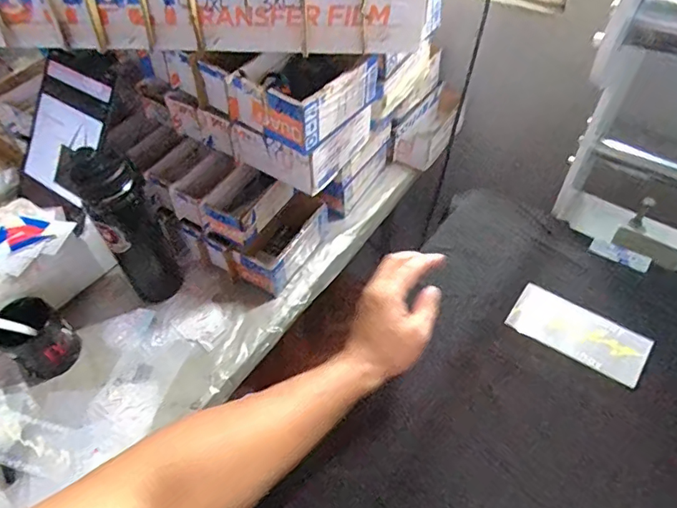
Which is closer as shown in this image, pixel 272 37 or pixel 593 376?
pixel 593 376

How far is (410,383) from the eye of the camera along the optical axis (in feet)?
1.71

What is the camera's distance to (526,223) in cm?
69.8

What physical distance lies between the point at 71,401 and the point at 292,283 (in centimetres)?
37.0

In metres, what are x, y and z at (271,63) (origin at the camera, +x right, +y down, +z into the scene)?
(-0.088, -0.250, 0.647)

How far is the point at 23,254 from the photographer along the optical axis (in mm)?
695

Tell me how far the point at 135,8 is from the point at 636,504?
0.77 metres

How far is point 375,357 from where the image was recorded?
0.47 meters

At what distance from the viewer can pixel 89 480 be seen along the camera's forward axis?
1.050 feet

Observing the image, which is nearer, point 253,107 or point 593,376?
point 593,376

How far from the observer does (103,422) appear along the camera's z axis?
670mm

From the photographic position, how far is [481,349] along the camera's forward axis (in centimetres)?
56.9

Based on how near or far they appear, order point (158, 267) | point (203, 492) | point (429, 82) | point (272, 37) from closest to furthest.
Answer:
point (203, 492) → point (272, 37) → point (158, 267) → point (429, 82)

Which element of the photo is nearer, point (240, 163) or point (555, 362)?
point (555, 362)

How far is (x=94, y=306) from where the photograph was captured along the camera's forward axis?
30.27 inches

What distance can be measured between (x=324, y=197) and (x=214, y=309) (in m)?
0.26

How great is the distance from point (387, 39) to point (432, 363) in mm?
384

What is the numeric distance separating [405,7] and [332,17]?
8.6 cm

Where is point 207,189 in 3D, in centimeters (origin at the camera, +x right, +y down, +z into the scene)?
(-20.6, -10.1, 76.8)

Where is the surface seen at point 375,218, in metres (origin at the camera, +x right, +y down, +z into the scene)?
(0.066, -0.065, 0.902)

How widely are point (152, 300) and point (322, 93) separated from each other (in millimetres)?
437

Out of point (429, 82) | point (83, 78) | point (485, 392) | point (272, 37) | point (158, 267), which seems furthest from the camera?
point (429, 82)

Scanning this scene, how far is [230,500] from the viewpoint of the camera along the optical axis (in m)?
0.36
